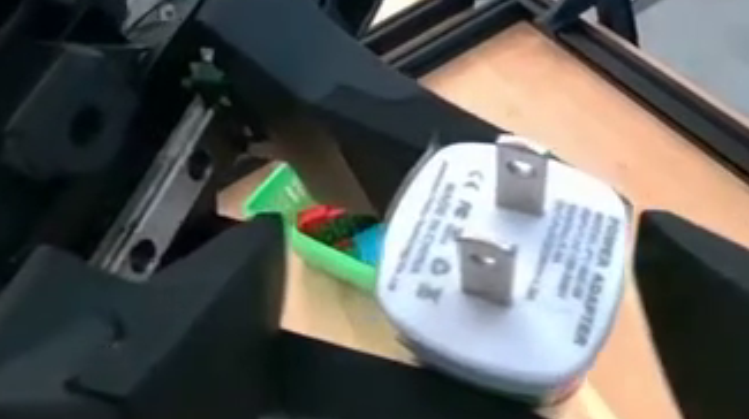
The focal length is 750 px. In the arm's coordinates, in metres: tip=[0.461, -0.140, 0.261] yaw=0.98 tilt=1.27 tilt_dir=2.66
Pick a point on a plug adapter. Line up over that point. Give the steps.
Plug adapter: at (503, 263)
Going straight down, the gripper lands at: (474, 247)
Error right in the picture ≈ 0.005 m
Error up in the picture ≈ -0.013 m
Picture right, in the arm's axes = (cos(yaw), sin(yaw)) = (cos(0.98), sin(0.98)) = (0.557, 0.830)
Picture up, in the arm's axes = (-sin(yaw), cos(yaw)) = (-0.830, 0.557)
Move = error right × picture right + error up × picture up = 0.005 × (0.557, 0.830) + (-0.013) × (-0.830, 0.557) = (0.014, -0.003) m
Goal = tip + move = (0.461, -0.140) + (0.014, -0.003) = (0.475, -0.143) m
Length of the move = √(0.014² + (-0.003)²) = 0.014 m
Lined up to begin with (within 0.02 m)? 0.014 < 0.02, so yes
